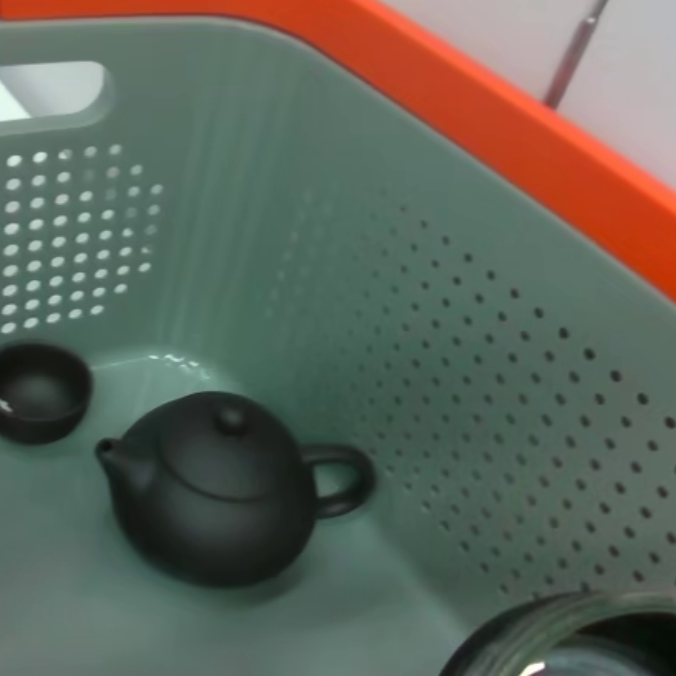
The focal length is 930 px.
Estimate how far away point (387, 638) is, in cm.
36.4
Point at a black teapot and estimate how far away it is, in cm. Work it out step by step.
Position in the image: (217, 499)
Edge pixels: (187, 395), (287, 565)
Apparent size = √((287 - 187)² + (565 - 395)²) = 197 px
Real size ≈ 7.5 cm
Depth = focal length × real size / apparent size = 930 × 7.5 / 197 = 35.4 cm
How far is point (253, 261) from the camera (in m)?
0.419
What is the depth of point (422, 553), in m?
0.379
